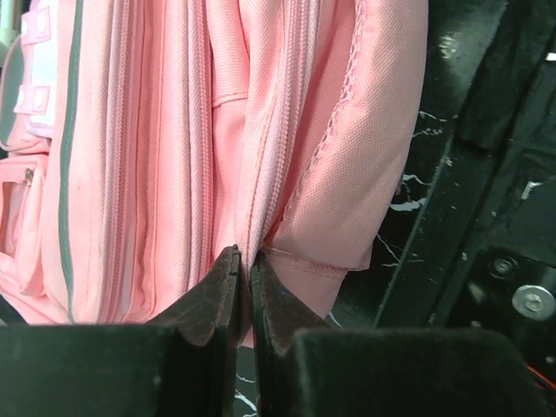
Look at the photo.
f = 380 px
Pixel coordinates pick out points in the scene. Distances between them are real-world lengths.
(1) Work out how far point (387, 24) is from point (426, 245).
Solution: I get 0.171 meters.
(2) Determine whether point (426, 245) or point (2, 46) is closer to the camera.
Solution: That's point (426, 245).
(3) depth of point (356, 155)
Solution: About 0.130 meters.
